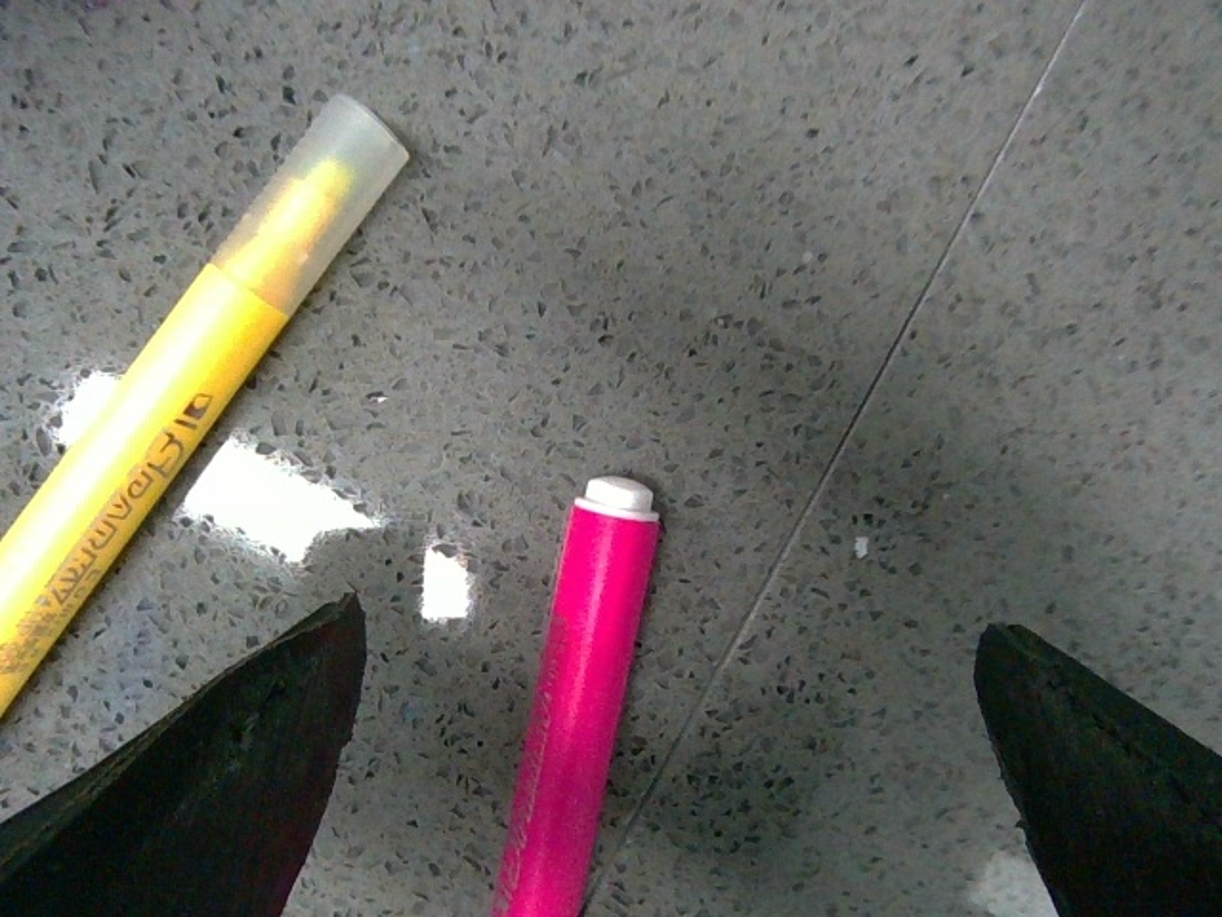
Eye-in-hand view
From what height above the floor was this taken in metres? 0.14
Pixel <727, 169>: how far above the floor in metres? 0.00
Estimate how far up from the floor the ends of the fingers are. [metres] 0.04
